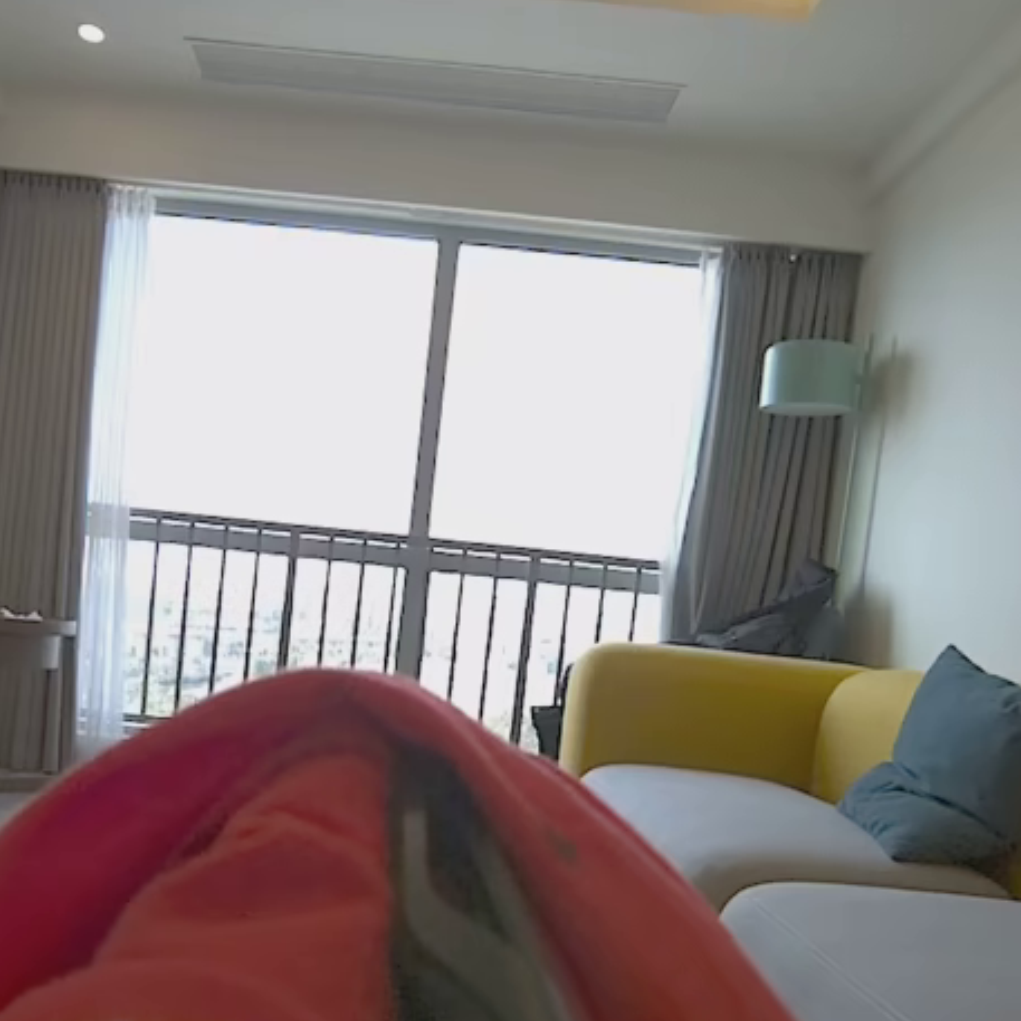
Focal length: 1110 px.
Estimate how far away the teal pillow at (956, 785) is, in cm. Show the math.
Physical size ≈ 32.3 cm
Opposite edges: (907, 861), (1019, 689)
Size in the image = √((1019 - 907)² + (861 - 689)²) = 205 px
Depth = focal length × physical size / size in the image = 1110 × 32.3 / 205 = 174.9 cm
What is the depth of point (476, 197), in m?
3.58
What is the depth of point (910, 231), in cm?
319.5
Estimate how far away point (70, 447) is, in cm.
359.4
